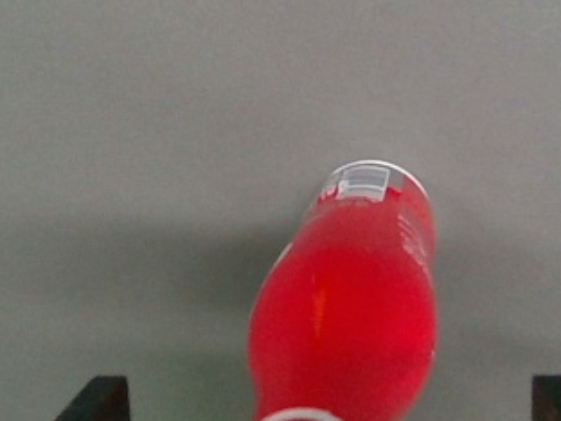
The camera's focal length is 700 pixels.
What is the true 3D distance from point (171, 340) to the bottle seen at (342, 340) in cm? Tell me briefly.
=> roughly 17.6 cm
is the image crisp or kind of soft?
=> it's kind of soft and a bit grainy.
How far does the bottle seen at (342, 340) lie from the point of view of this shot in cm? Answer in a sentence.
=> I'd estimate 17.0 cm.
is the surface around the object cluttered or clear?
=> it's clear, with just plain grey showing around the object.
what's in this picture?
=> a shiny red bottle-shaped container with a pale label near one end, against a plain grey surface, with dark gripper tips at the bottom corners.
